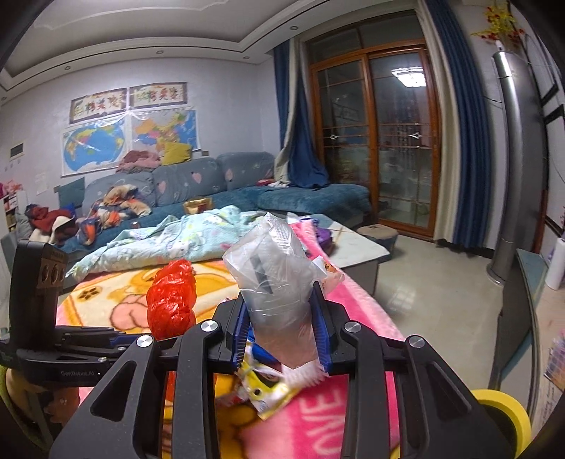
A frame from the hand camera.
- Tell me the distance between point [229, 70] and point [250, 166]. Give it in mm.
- Approximately 1755 millimetres
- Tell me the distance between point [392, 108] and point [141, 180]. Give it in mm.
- Approximately 3013 millimetres
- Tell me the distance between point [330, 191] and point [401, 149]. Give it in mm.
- Approximately 1022 millimetres
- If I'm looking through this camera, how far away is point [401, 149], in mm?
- Approximately 2032 millimetres
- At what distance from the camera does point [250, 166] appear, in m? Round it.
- Approximately 3.03 metres
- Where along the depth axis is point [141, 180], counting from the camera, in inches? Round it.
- Approximately 82 inches
